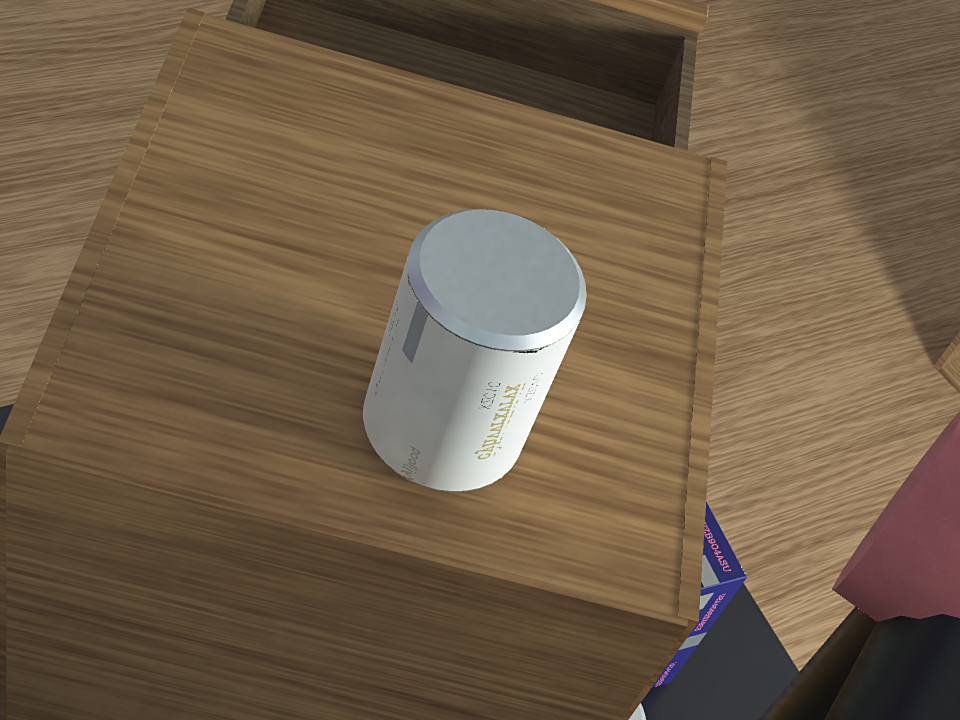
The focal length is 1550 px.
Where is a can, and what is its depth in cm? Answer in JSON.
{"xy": [471, 348], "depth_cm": 59.9}
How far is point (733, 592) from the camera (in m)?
1.050
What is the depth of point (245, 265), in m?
0.732
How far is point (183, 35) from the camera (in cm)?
81.9
